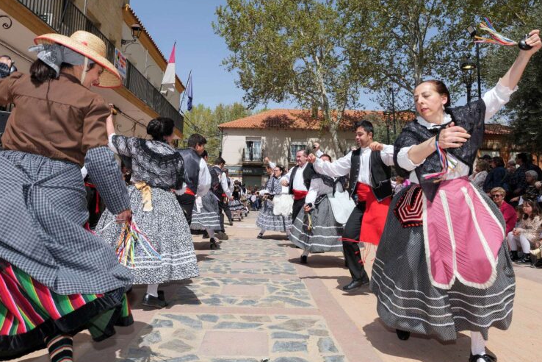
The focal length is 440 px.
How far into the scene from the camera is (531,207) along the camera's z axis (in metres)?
7.87

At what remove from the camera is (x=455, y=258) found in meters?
2.89

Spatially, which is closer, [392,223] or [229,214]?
[392,223]

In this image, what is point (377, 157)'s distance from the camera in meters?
4.87

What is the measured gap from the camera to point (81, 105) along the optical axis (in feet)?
6.72

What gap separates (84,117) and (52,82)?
261 mm

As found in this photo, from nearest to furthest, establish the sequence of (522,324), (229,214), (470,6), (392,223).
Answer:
1. (392,223)
2. (522,324)
3. (229,214)
4. (470,6)

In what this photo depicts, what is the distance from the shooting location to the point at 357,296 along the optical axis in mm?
4942

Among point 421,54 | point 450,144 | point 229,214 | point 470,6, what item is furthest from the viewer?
point 421,54

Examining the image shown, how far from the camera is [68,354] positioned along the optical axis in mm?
2018

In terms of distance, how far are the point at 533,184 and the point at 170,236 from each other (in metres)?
7.91

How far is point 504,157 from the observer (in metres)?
37.4

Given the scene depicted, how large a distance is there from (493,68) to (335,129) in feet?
48.9

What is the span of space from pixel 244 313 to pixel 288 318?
41 centimetres

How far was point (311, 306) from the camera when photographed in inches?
172

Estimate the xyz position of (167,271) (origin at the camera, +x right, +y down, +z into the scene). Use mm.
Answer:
(-965, 845, 4016)

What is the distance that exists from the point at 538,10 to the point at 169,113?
1534cm

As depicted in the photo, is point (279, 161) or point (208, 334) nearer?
point (208, 334)

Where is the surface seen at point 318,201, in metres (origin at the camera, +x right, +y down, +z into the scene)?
(0.74, 0.33, 7.06)

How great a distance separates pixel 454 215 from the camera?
295cm

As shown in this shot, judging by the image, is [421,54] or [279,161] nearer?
[421,54]

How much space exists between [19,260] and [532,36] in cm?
309

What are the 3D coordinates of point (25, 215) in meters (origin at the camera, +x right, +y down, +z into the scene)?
(-1.11, 0.16, 1.89)
